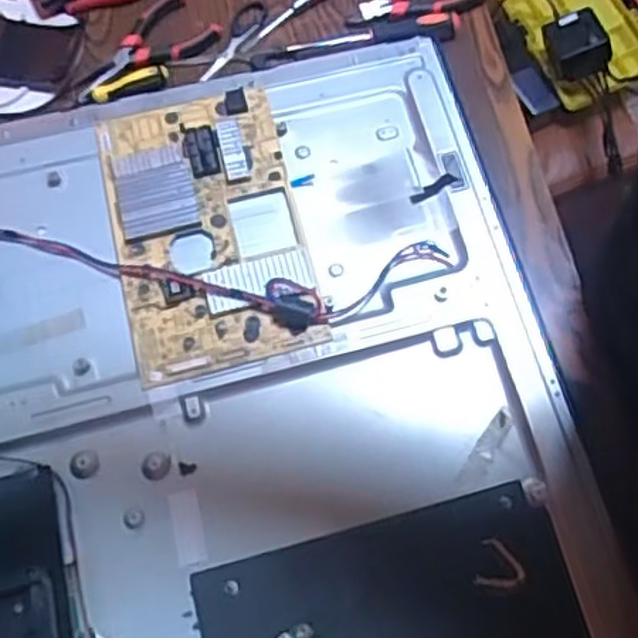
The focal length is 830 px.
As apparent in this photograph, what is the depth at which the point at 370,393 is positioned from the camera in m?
0.711

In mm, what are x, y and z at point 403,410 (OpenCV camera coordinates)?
(72, 77, 707)

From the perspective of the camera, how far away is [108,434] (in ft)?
2.326

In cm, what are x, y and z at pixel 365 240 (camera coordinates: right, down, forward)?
(4.2, -7.2, 75.2)

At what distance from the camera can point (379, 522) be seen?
675 millimetres

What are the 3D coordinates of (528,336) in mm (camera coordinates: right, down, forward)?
(183, 16, 718)

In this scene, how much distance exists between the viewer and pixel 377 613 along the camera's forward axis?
0.649 meters

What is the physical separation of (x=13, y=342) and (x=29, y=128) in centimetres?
20.8

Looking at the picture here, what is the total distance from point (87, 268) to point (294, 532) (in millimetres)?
295

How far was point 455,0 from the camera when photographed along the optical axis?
82.6 cm

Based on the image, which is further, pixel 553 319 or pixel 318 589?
pixel 553 319

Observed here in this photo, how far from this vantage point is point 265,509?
2.258ft

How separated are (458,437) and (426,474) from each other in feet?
0.135

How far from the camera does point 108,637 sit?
656 millimetres

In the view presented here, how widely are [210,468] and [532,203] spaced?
38.0cm

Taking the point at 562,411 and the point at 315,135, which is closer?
the point at 562,411

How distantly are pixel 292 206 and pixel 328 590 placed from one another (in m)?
0.332

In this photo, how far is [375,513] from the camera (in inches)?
26.72

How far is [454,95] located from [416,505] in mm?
388

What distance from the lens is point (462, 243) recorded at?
2.458 ft

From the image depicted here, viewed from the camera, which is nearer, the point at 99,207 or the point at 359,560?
the point at 359,560
